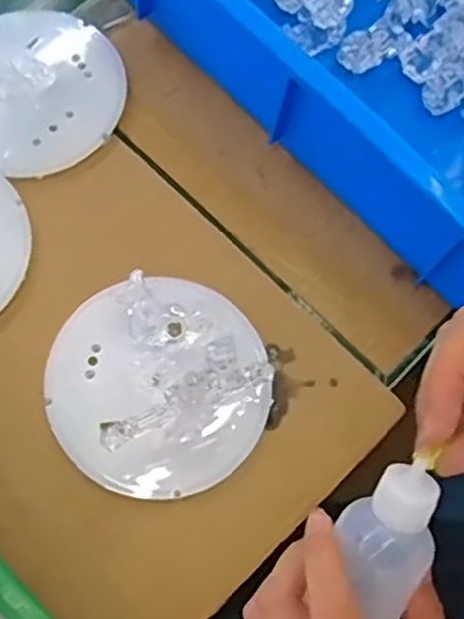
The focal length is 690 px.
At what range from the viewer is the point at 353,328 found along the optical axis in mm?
432

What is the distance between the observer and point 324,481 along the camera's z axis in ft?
1.305

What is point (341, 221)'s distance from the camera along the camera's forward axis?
457 millimetres

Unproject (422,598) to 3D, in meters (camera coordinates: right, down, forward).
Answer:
(0.073, 0.112, 0.266)

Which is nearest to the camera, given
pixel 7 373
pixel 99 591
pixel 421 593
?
pixel 421 593

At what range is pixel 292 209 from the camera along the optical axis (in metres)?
0.459

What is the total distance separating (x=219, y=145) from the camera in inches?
18.32

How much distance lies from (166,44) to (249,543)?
34.3 centimetres

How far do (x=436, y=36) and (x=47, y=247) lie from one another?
289 mm

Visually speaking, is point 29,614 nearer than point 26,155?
Yes

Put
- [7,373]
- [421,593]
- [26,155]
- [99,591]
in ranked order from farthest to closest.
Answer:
[26,155], [7,373], [99,591], [421,593]

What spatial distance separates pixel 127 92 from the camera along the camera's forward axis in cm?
47.0

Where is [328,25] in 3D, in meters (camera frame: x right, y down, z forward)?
(0.063, -0.190, 0.481)

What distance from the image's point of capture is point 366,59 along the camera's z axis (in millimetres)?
485

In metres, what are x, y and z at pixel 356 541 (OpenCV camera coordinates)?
(0.044, 0.083, 0.244)

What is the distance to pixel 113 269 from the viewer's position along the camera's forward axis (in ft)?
1.404

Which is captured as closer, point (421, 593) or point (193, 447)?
point (421, 593)

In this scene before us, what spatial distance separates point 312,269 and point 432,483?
8.71 inches

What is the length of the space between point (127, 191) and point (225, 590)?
0.826 feet

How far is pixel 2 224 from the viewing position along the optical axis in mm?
424

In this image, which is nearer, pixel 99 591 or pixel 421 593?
pixel 421 593

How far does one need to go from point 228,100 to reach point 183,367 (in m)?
0.197
